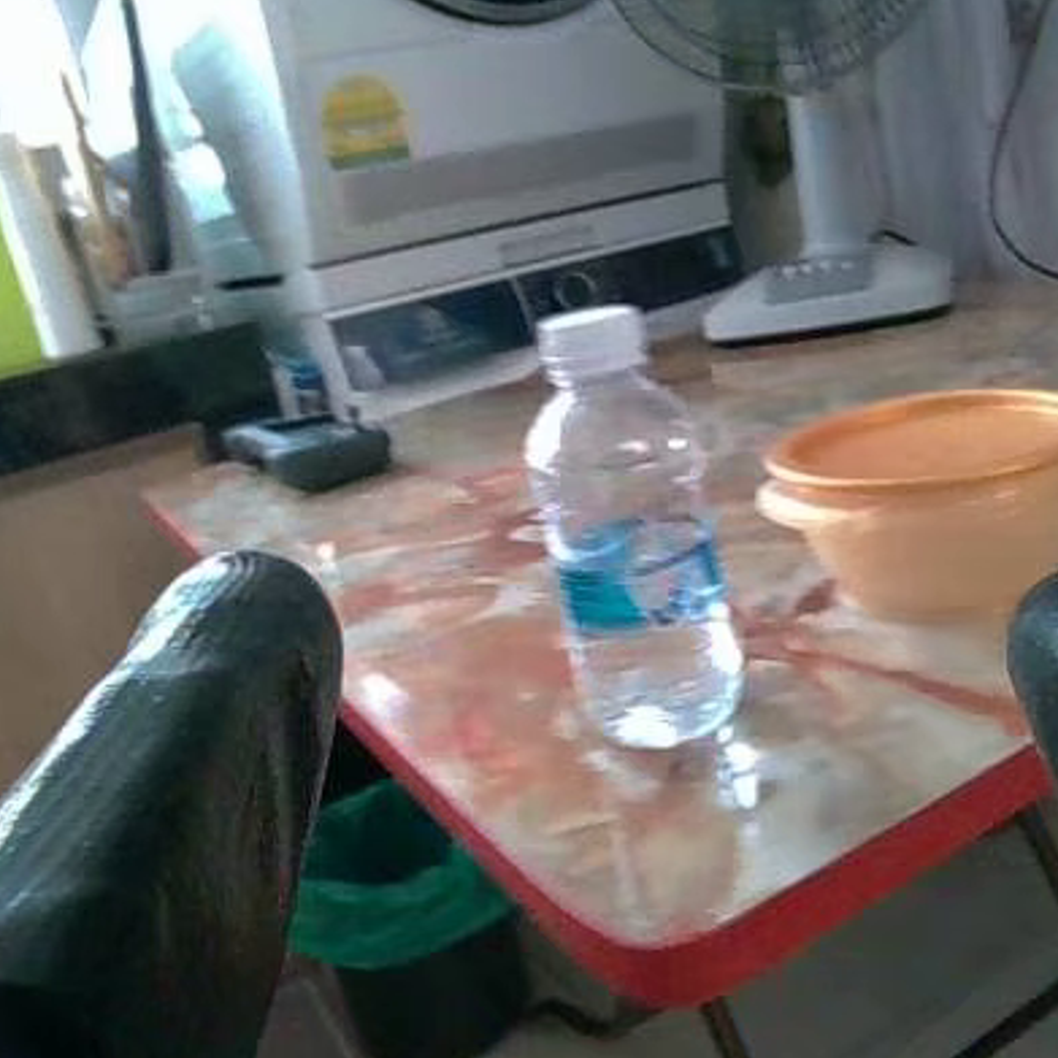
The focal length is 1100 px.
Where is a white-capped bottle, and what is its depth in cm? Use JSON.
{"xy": [612, 447], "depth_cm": 33.8}
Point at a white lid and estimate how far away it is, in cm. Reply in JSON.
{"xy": [583, 345], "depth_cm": 33.6}
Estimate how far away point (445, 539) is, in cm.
63.9
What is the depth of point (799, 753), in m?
0.350
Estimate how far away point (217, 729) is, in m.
0.074
